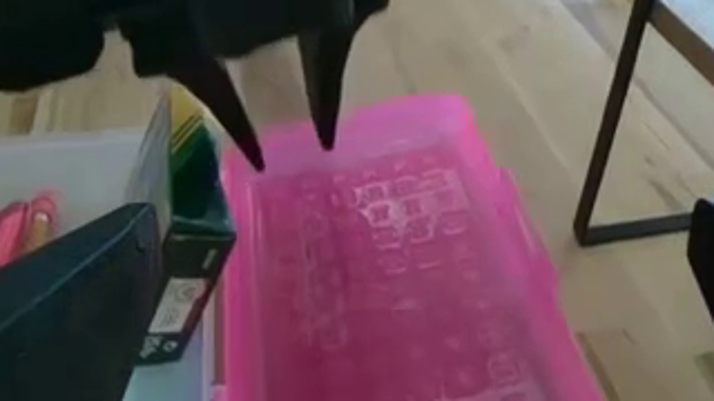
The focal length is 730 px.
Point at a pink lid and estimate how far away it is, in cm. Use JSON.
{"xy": [413, 397], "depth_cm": 30.2}
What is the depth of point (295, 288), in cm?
34.7
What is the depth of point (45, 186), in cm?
38.5
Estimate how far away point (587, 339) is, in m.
0.332
